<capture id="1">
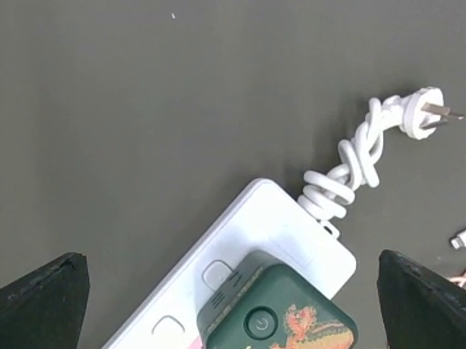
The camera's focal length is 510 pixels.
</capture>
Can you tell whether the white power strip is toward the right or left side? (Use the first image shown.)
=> left
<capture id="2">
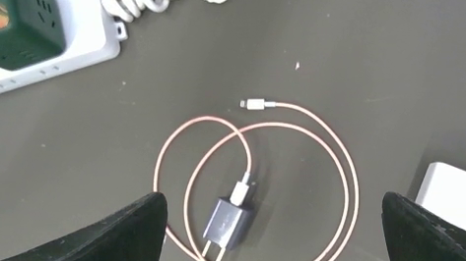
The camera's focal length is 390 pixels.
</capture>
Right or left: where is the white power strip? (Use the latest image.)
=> left
